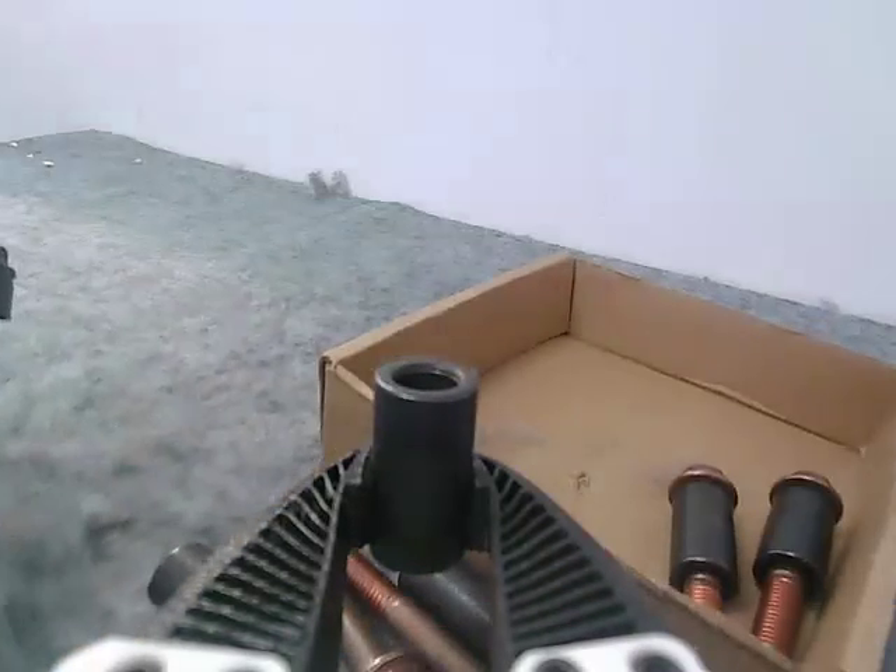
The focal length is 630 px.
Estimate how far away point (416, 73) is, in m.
0.443
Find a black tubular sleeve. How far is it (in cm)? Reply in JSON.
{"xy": [424, 427], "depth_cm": 10.5}
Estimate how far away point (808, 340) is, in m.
0.244
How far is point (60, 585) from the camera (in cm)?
16.7
